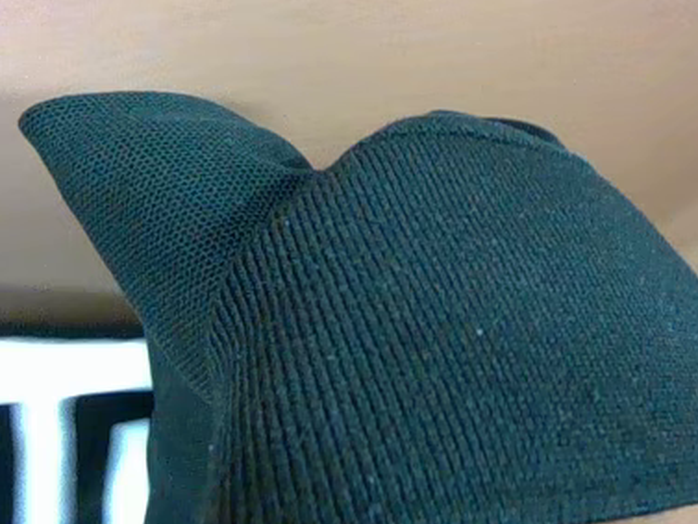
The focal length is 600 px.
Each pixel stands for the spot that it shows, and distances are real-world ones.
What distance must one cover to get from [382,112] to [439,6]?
4.4 centimetres

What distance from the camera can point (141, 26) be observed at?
0.540 ft

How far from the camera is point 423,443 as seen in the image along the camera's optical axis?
6.3 cm

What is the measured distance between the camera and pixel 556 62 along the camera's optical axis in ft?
0.706

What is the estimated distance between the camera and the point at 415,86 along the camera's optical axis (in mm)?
205

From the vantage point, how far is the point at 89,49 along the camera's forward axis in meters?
0.167

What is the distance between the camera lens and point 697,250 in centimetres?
39.1

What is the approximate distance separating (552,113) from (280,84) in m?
0.117

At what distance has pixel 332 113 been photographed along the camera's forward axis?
0.679ft

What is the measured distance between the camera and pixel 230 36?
6.81 inches

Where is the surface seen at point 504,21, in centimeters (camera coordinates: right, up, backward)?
(5.2, 8.0, -19.2)

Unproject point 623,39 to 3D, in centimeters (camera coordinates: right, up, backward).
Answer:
(10.4, 8.4, -21.5)

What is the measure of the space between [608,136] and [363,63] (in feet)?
0.456

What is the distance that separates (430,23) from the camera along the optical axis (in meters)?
0.184

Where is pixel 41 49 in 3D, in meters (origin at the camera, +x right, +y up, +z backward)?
(-0.081, 0.057, -0.164)

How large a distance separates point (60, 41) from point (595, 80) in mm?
189

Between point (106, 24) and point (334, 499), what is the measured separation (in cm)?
14.7
